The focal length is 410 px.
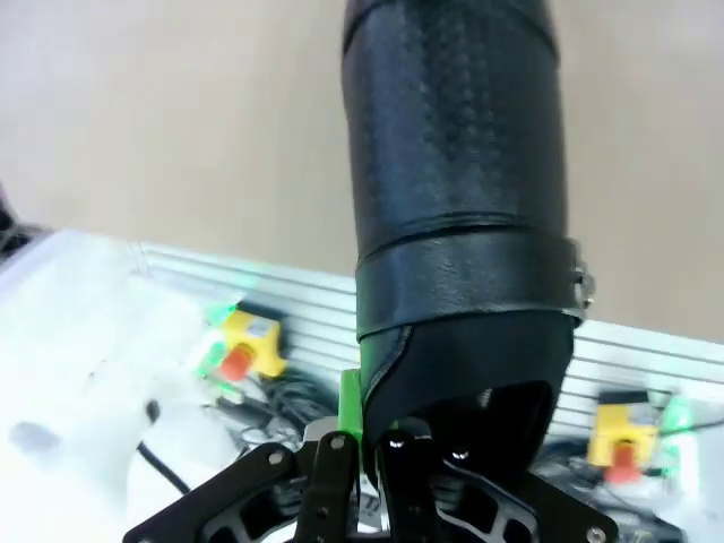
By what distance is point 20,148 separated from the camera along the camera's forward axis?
1.115ft

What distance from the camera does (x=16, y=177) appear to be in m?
0.378

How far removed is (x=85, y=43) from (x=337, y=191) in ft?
0.791

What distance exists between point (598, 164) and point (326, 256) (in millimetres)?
177

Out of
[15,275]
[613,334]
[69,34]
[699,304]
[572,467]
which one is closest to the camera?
[699,304]

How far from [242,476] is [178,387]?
0.530m

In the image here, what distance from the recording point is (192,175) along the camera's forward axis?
272mm

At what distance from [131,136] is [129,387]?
0.366 metres

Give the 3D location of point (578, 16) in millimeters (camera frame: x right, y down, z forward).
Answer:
(95, -116, 135)

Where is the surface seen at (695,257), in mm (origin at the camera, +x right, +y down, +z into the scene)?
(185, -13, 173)

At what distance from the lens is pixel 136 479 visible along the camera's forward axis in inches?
17.69

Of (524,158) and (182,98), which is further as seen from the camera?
(182,98)

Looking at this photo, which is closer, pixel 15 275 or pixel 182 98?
pixel 182 98

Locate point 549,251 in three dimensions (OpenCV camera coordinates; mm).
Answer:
(43, -6, 86)

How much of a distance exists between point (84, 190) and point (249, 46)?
25.4 centimetres

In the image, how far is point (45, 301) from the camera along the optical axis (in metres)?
1.237

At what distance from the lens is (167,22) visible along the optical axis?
201 mm

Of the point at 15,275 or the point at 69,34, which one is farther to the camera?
the point at 15,275

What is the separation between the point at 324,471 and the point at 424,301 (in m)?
0.049

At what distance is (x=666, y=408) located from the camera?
1.242 feet

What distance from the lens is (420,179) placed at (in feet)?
0.301

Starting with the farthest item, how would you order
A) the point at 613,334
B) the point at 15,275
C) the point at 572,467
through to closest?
the point at 15,275
the point at 572,467
the point at 613,334

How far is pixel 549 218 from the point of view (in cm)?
8.9
